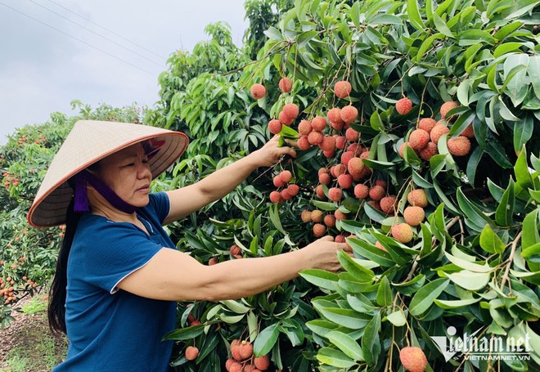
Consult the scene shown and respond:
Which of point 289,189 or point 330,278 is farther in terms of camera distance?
point 289,189

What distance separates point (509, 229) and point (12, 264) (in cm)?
403

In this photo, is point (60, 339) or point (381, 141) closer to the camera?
point (381, 141)

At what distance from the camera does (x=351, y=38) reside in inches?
35.4

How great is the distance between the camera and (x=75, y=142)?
1.06m

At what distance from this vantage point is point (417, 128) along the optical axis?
0.79 meters

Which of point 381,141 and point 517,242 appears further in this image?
point 381,141

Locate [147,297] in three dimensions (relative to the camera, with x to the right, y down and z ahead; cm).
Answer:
(-30, 28, 92)

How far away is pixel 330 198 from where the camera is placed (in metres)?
0.99

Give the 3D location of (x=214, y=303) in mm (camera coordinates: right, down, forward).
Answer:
(-162, 345, 1091)

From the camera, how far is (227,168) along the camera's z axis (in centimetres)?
135

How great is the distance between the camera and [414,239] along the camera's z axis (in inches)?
29.0

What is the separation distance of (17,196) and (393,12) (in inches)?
154

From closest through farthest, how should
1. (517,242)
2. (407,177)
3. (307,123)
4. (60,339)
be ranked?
(517,242)
(407,177)
(307,123)
(60,339)

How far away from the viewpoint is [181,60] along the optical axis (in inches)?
100

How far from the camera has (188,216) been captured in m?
1.57

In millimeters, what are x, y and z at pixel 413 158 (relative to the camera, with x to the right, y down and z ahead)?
(293, -57, 760)

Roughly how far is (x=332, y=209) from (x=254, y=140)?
0.61 meters

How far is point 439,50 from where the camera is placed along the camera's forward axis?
2.68 ft

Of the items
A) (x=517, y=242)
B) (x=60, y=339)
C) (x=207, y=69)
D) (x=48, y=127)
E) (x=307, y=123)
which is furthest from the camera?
(x=48, y=127)

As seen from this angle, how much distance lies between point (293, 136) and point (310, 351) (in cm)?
62

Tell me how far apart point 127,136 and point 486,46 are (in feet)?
2.98

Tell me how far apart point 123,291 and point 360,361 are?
0.66m
